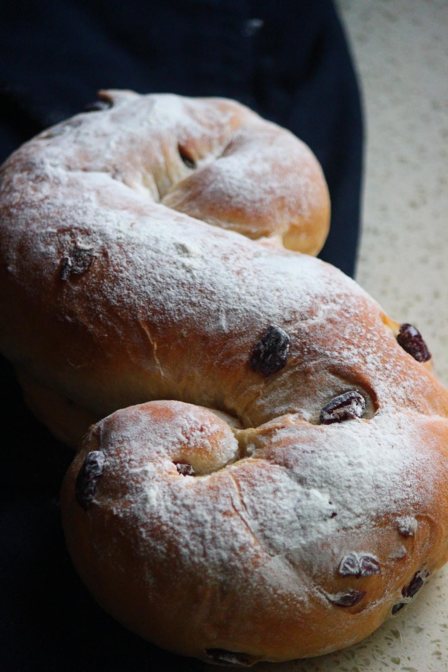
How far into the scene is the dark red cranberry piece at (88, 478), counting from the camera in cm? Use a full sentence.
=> In this image, the depth of the dark red cranberry piece at (88, 478) is roughly 22.5 cm.
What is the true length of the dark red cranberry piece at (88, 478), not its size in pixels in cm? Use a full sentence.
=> The estimate for the length of the dark red cranberry piece at (88, 478) is 1.3 cm.
